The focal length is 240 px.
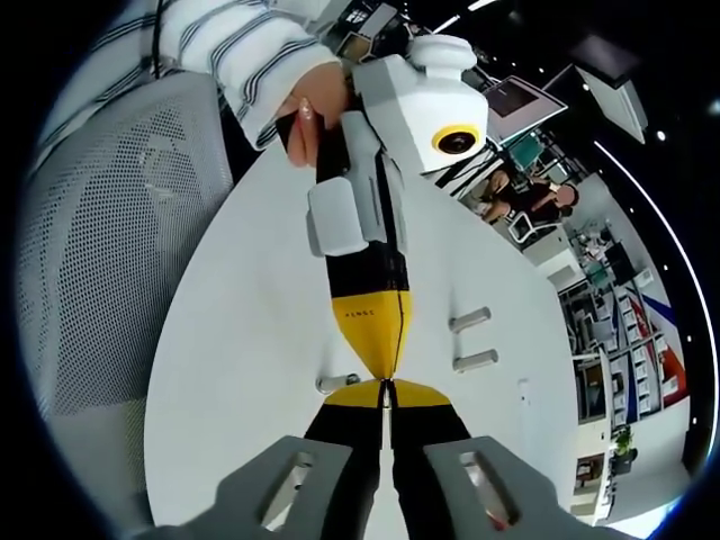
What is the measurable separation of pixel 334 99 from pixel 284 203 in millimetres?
204

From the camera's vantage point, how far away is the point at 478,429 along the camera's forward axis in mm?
283

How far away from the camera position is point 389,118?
9.7 cm

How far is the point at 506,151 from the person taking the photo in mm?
1413

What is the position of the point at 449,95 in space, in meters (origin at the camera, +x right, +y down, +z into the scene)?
(0.035, -0.086, 0.086)

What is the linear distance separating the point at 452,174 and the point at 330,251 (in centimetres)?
80.8

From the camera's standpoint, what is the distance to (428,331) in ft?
1.035

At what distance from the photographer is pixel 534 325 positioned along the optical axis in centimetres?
54.3

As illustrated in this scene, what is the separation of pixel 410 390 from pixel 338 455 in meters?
0.048

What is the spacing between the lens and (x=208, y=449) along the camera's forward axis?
0.122m

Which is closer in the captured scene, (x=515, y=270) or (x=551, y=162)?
(x=515, y=270)

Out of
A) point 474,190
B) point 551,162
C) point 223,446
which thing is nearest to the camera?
point 223,446

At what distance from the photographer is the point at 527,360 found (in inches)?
17.47

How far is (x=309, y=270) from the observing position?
0.850ft

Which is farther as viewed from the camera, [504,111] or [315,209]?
[504,111]

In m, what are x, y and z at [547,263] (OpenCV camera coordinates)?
(2.359, -0.173, 2.682)

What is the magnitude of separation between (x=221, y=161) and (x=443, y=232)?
0.401m
